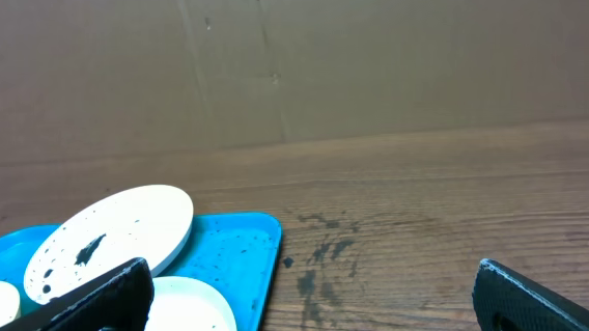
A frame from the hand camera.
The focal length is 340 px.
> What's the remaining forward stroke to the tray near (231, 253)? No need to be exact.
The forward offset of the tray near (231, 253) from the gripper's fingertips along the gripper's axis is 22 centimetres.
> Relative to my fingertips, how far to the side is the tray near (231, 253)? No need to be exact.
Relative to the jaws, the side-to-side position of the tray near (231, 253) is 9 centimetres to the left.
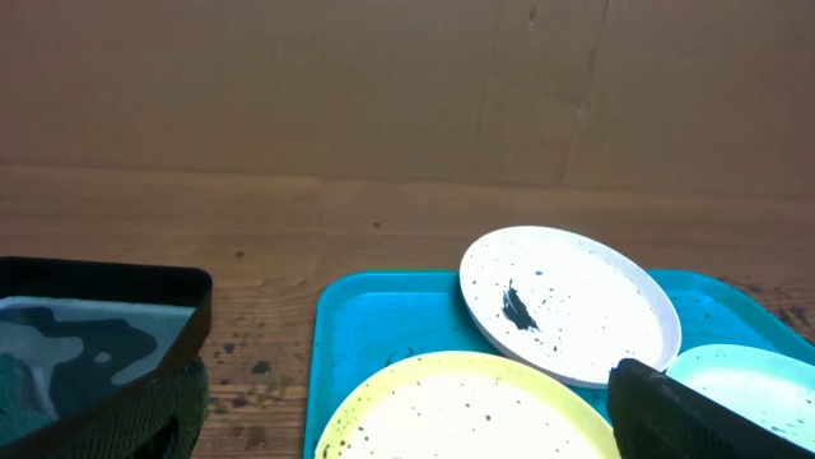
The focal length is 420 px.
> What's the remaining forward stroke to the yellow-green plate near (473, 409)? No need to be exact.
The forward offset of the yellow-green plate near (473, 409) from the gripper's fingertips along the gripper's axis is 13 centimetres.
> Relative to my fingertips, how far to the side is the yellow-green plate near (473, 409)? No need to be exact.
Relative to the jaws, the side-to-side position of the yellow-green plate near (473, 409) is 4 centimetres to the right.
